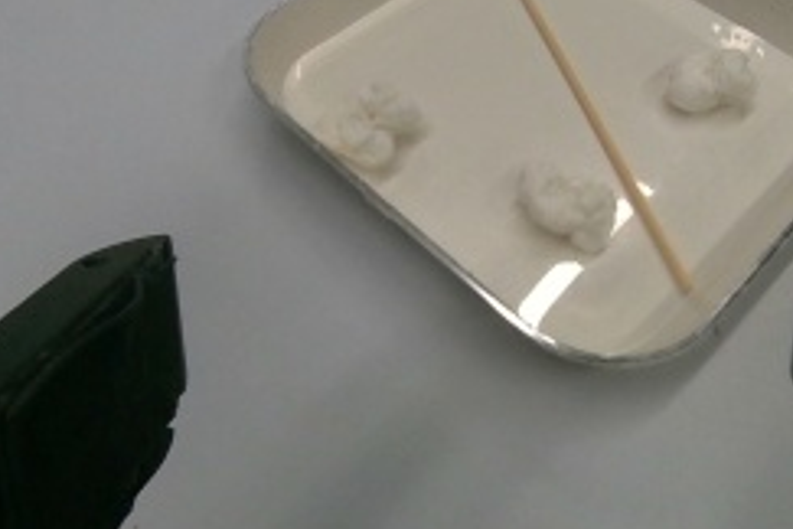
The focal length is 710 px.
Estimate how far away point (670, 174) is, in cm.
20.0
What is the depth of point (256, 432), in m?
0.16
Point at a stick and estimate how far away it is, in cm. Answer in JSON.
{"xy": [589, 115], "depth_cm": 21.0}
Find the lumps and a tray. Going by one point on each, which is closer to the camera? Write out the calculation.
Lumps: pixel (566, 204), depth ≈ 18.0 cm
Tray: pixel (458, 40), depth ≈ 22.8 cm
Depths: 18.0 < 22.8
Answer: lumps
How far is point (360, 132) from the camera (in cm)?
19.2
